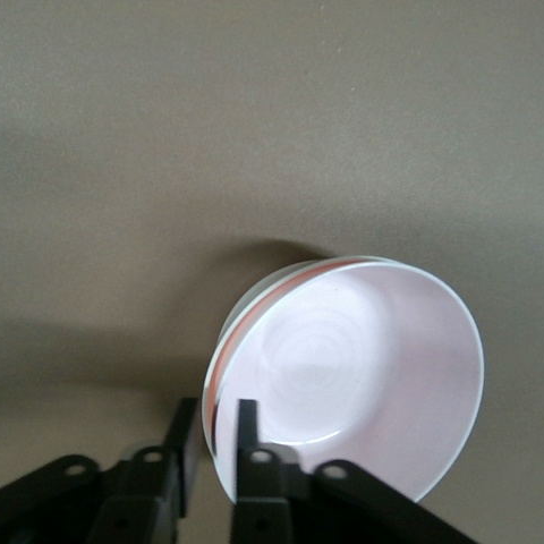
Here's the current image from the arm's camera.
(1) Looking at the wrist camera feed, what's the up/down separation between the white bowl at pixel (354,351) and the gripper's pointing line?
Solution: 1.0 inches up.
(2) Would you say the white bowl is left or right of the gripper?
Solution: Right.
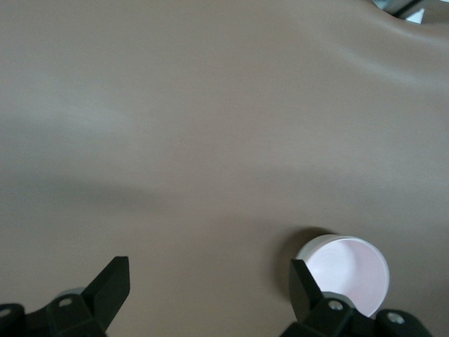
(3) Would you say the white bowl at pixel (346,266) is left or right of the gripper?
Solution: Right.
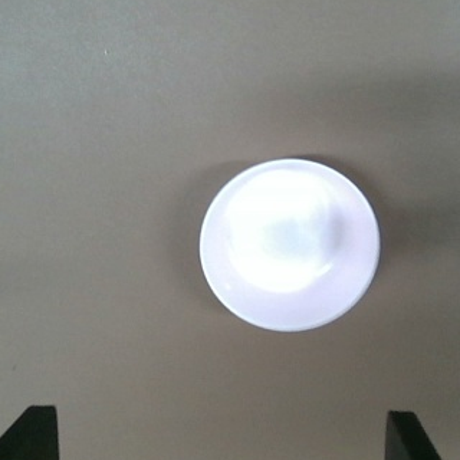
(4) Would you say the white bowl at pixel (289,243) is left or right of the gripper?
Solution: Right.
